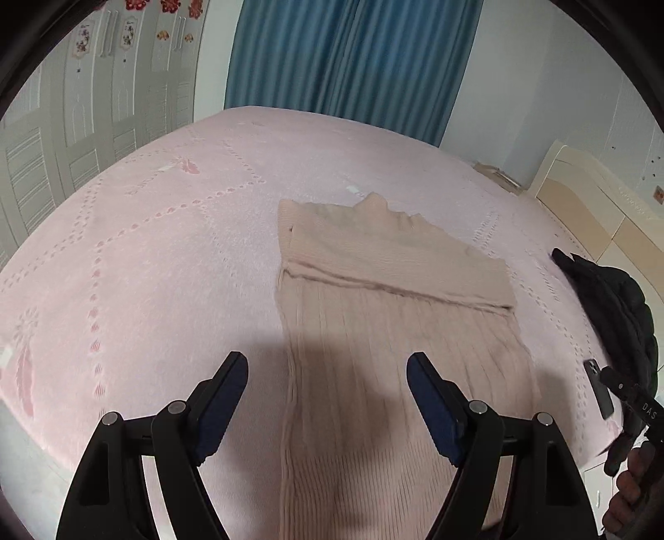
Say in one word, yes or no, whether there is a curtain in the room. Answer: Yes
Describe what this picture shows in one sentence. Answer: A beige ribbed garment lies partly folded on a pink patterned bed, with two dark gripper jaws in front of it, a blue curtain behind and pale cabinet doors to the left.
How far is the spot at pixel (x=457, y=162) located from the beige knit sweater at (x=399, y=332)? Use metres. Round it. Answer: 1.33 metres.
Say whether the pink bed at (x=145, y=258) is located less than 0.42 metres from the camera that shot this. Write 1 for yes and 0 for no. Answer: 1
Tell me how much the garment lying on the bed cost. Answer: I can't tell its price from the photo.
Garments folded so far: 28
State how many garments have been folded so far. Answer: 28 garments have been folded so far.
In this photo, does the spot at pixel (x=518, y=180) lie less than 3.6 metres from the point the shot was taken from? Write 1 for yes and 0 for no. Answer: 1
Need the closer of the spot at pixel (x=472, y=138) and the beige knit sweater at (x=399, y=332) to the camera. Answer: The beige knit sweater at (x=399, y=332).
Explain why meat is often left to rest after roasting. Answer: Resting helps the meat hold on to its juices when it is cut.
